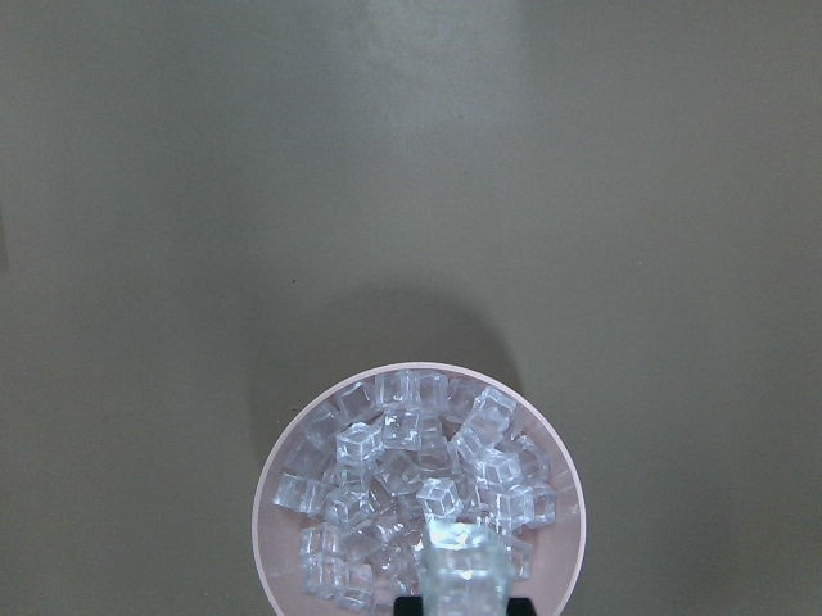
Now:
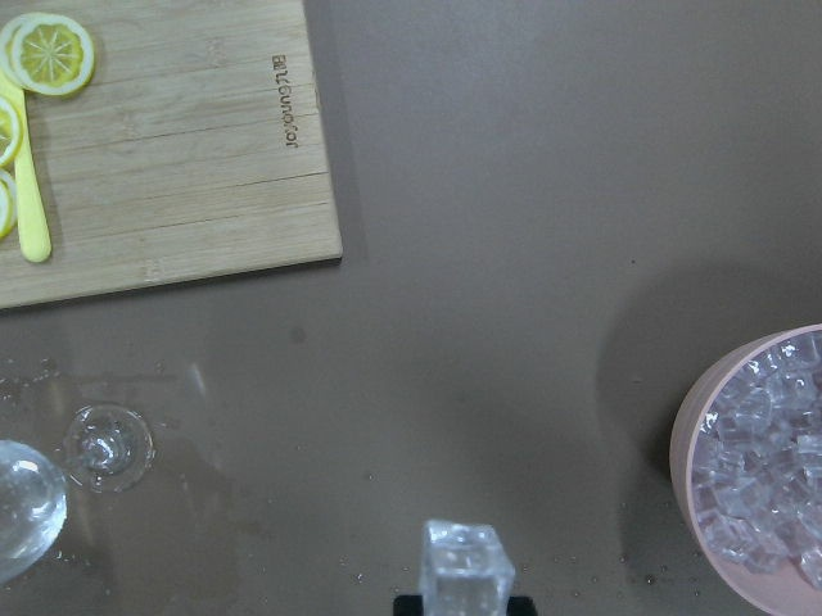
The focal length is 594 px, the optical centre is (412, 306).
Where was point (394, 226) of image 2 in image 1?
[36, 232]
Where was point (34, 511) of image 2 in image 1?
out of view
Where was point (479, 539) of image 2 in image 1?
moved
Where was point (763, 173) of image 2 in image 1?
[436, 192]
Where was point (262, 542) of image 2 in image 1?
out of view
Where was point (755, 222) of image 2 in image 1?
[426, 244]
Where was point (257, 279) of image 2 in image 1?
out of view
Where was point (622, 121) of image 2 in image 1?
[284, 129]
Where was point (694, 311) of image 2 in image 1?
[356, 336]
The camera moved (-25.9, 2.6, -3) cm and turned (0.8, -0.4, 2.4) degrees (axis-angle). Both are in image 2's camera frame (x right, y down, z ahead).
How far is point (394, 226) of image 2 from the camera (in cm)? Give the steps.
In image 1: (36, 232)
Lens distortion: small
Corrected for the turn = (36, 232) rotated by (-0.8, 0.4, -2.4) degrees = (40, 256)
Parallax in x = 40 - 394 = -354 px
Pixels from centre = 40 - 412 = -372 px
Depth = (focal length · move right - pixels from centre · move ahead) / parallax = (594 · (-25.9) - (-372) · (-3)) / (-354) = (-15384.6 - 1116) / (-354) = -16500.6 / (-354) = 46.6 cm
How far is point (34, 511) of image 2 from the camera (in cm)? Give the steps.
In image 1: out of view, so can't triangulate
Depth ≈ 31.8 cm
